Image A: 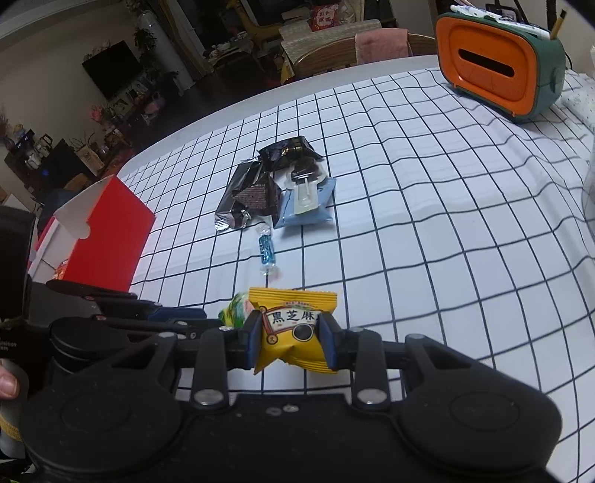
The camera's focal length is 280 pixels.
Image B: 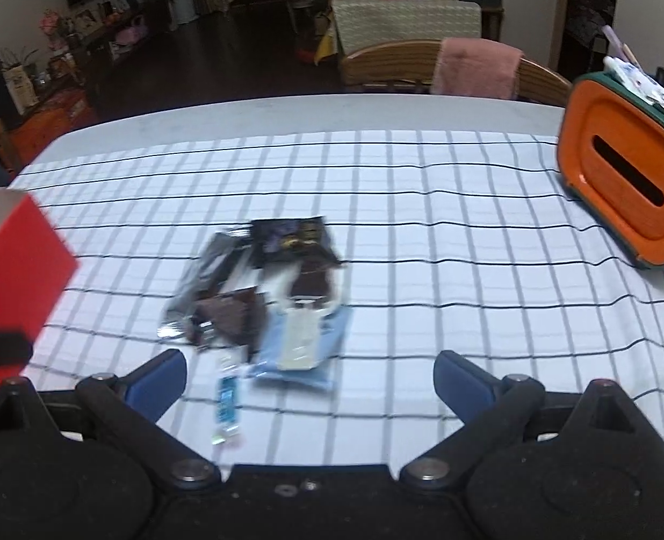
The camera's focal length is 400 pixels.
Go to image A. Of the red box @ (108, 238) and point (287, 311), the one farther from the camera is the red box @ (108, 238).
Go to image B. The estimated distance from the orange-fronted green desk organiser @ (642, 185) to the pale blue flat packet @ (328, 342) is 0.318 metres.
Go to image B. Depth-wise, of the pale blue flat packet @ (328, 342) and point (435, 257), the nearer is the pale blue flat packet @ (328, 342).
